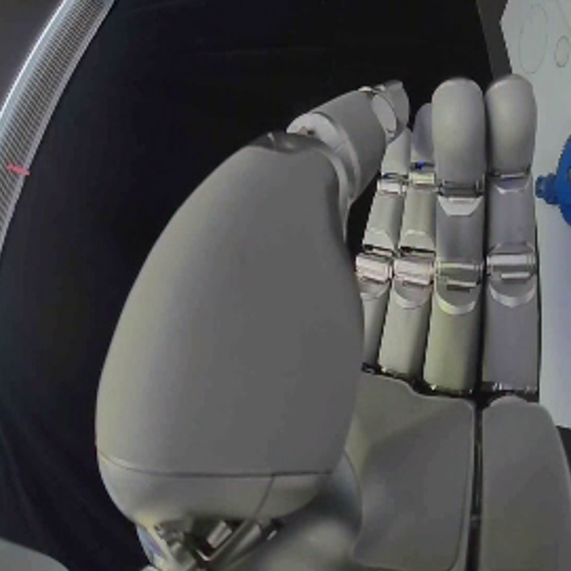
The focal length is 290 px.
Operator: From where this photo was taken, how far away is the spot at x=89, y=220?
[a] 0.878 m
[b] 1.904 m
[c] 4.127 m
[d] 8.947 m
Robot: [a] 0.878 m
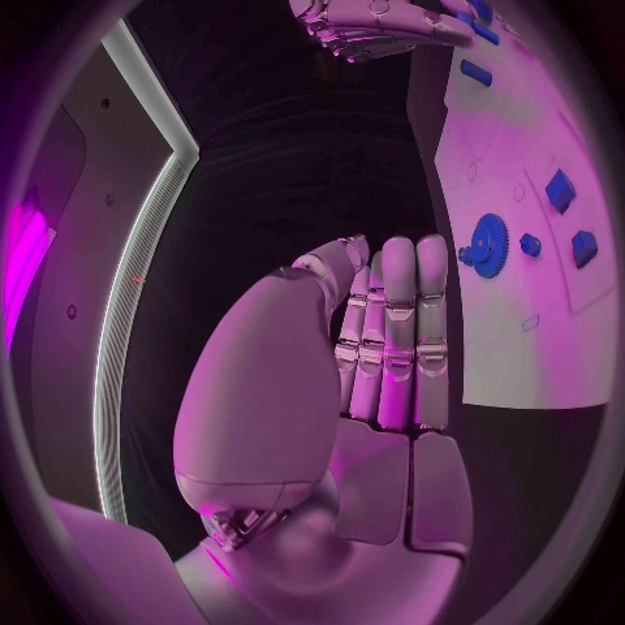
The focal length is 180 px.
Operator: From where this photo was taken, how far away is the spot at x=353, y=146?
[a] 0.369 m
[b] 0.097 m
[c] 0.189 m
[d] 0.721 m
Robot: [d] 0.721 m
